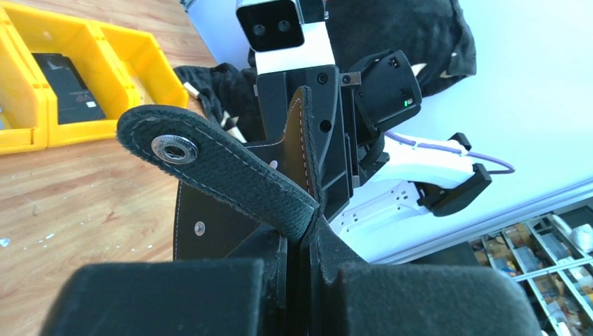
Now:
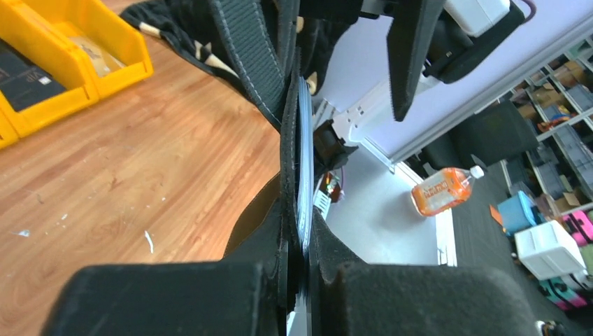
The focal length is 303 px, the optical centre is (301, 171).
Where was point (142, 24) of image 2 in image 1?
[186, 84]
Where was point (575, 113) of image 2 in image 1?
[521, 272]
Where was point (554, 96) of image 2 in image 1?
[504, 251]
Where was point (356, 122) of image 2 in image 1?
[348, 227]
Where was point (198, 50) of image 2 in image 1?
[225, 119]
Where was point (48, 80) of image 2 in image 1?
[94, 105]
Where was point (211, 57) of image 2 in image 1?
[234, 128]
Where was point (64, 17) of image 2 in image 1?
[126, 58]
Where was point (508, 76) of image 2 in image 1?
[480, 225]
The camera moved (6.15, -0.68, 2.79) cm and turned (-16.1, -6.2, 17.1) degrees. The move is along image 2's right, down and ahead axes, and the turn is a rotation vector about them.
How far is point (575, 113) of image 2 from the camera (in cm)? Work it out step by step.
Same point in image 1: (521, 272)
Lens distortion: small
Corrected for the turn = (521, 272) rotated by (16.1, 6.2, -17.1) degrees = (578, 112)
Disparity in x = 578 - 575 = 3 px, too small to triangulate
Depth ~ 421.4 cm
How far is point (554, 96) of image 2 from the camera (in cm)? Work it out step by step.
Same point in image 1: (504, 251)
Lens distortion: small
Corrected for the turn = (504, 251) rotated by (16.1, 6.2, -17.1) degrees = (557, 96)
Disparity in x = 557 - 554 = 3 px, too small to triangulate
Depth ~ 455.5 cm
